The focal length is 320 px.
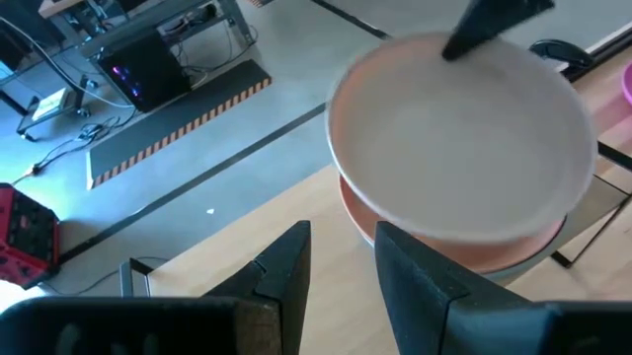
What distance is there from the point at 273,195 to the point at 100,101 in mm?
2295

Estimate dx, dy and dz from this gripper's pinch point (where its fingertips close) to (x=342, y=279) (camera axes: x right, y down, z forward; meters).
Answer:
(0.011, 0.067, 0.166)

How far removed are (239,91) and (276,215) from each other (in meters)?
2.26

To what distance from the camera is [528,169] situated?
22.6 cm

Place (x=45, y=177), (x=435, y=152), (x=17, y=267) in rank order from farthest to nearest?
(x=45, y=177) > (x=17, y=267) > (x=435, y=152)

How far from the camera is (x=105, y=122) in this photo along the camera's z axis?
2659 mm

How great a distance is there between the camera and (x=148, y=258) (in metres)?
1.65

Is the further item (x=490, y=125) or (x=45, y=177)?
(x=45, y=177)

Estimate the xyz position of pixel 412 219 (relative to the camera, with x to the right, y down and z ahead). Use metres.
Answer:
(0.059, 0.025, 0.202)

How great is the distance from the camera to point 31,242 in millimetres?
1691

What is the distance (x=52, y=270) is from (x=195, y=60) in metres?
1.91

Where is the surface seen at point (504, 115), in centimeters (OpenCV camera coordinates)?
(14.8, -5.1, 25.2)

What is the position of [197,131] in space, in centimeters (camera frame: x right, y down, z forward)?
(-84.8, -34.1, 223.7)

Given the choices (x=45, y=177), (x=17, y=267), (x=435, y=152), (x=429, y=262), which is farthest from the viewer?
(x=45, y=177)

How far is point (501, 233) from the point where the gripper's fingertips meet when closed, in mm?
135

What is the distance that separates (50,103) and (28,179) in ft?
2.60

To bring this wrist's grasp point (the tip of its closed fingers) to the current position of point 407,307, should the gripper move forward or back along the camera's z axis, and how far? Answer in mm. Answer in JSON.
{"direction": "back", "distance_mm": 31}

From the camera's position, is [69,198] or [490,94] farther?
[69,198]

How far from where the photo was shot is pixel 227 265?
31.5cm

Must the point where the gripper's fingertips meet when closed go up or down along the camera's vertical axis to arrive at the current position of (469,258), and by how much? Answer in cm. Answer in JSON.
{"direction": "down", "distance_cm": 4.0}

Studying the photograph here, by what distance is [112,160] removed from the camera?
2.29 m

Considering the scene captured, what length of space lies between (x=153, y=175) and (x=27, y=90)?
2.34 meters

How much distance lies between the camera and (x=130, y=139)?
2396 mm

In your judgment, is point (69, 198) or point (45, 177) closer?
point (69, 198)

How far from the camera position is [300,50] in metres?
2.55

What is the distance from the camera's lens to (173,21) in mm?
2692

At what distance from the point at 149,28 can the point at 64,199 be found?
134.9 cm
